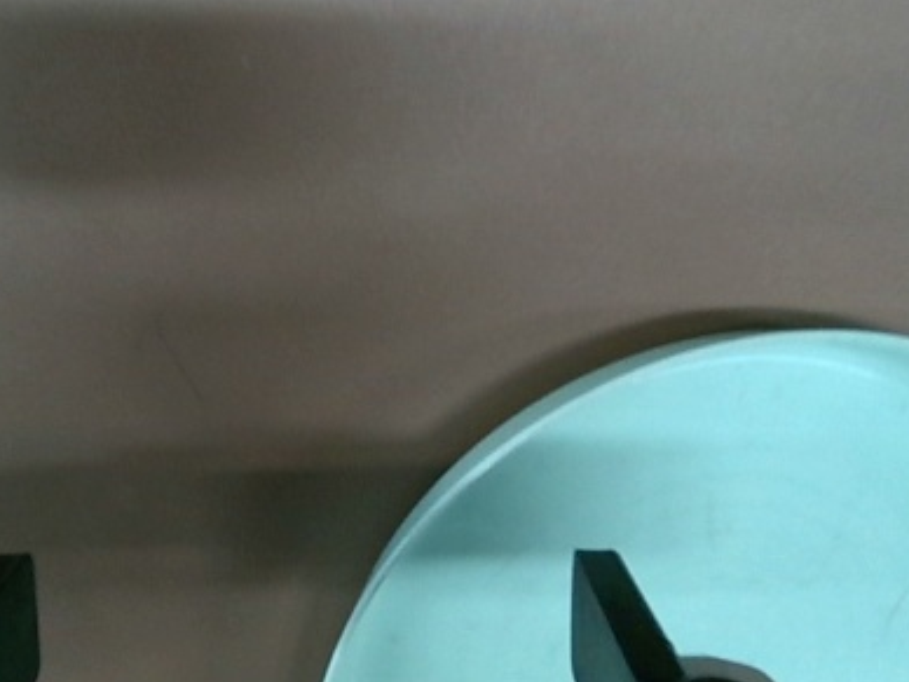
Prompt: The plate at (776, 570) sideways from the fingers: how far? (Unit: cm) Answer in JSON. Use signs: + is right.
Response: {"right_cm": 10.3}

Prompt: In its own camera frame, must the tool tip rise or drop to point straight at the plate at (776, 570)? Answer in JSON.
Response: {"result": "down"}

